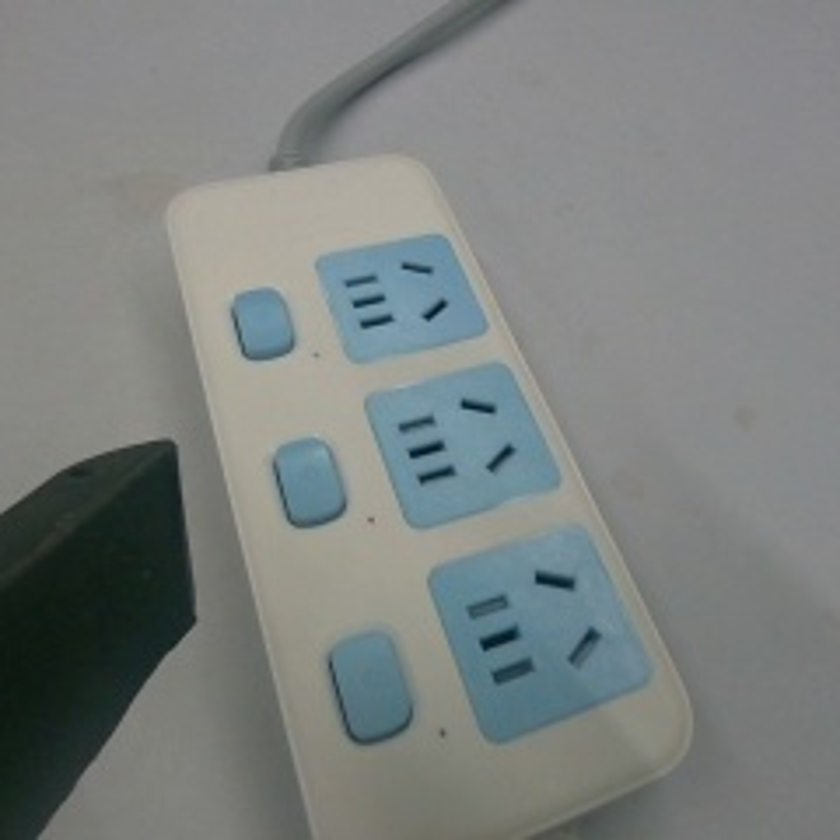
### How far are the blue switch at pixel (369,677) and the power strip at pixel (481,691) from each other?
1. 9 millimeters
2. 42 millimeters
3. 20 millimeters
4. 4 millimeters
3

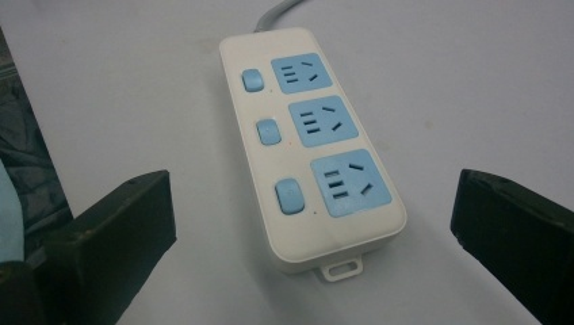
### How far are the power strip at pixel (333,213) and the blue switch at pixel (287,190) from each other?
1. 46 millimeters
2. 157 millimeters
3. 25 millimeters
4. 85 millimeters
3

